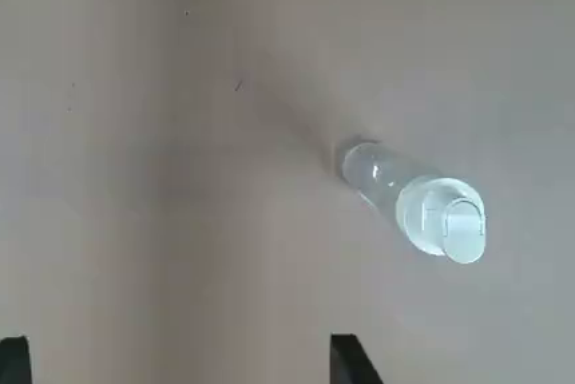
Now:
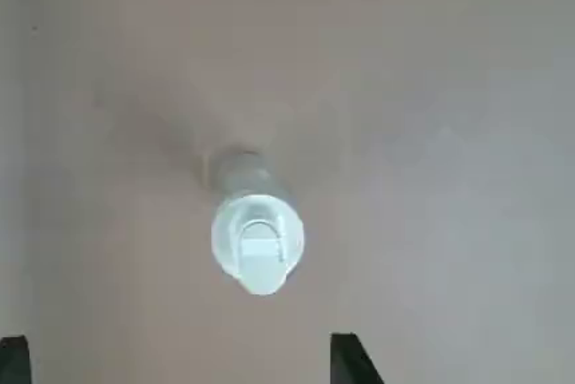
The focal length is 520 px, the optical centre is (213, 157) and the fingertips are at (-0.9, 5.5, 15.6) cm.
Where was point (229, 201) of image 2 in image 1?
[418, 183]
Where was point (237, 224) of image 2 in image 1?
[431, 203]
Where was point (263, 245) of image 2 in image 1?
[467, 221]
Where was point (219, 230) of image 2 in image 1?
[408, 209]
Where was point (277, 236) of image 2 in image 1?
[479, 213]
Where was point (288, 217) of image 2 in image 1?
[476, 198]
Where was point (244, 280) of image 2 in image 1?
[444, 252]
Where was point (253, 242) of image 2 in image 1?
[458, 218]
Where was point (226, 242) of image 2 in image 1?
[417, 220]
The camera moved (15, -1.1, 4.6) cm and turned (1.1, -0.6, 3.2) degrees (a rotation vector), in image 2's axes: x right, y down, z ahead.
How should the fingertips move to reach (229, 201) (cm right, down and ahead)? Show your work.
Match in image 1: (418, 183)
Lens distortion: small
Without the rotation = (418, 183) rotated by (-1.1, 0.6, -3.2) degrees = (426, 181)
Disparity in x = 426 - 229 = 197 px
Pixels from centre = 426 - 213 = 213 px
Depth = (focal length * move right - pixels from centre * move ahead) / disparity = (520 * 15 - 213 * 4.6) / 197 = (7800 - 979.8) / 197 = 6820.2 / 197 = 34.6 cm
Right of the camera = (x - centre x) * depth / focal length = (229 - 213) * 34.6 / 520 = 1.1 cm
Down from the camera = (y - centre y) * depth / focal length = (201 - 157) * 34.6 / 520 = 2.9 cm
Offset = (right, down, depth) - fingertips = (1.1, 2.9, 34.6) - (-0.9, 5.5, 15.6) = (2.0, -2.6, 19.0) cm
Between the fingers? no
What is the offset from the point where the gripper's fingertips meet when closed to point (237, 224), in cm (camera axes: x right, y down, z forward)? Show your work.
Match in image 1: (431, 203)
Lens distortion: small
Without the rotation = (431, 203) rotated by (-1.1, 0.6, -3.2) degrees = (440, 201)
Disparity in x = 440 - 237 = 203 px
Pixels from centre = 440 - 213 = 227 px
Depth = (focal length * move right - pixels from centre * move ahead) / disparity = (520 * 15 - 227 * 4.6) / 203 = (7800 - 1044.2) / 203 = 6755.8 / 203 = 33.3 cm
Right of the camera = (x - centre x) * depth / focal length = (237 - 213) * 33.3 / 520 = 1.5 cm
Down from the camera = (y - centre y) * depth / focal length = (224 - 157) * 33.3 / 520 = 4.3 cm
Offset = (right, down, depth) - fingertips = (1.5, 4.3, 33.3) - (-0.9, 5.5, 15.6) = (2.4, -1.2, 17.7) cm
Between the fingers? no
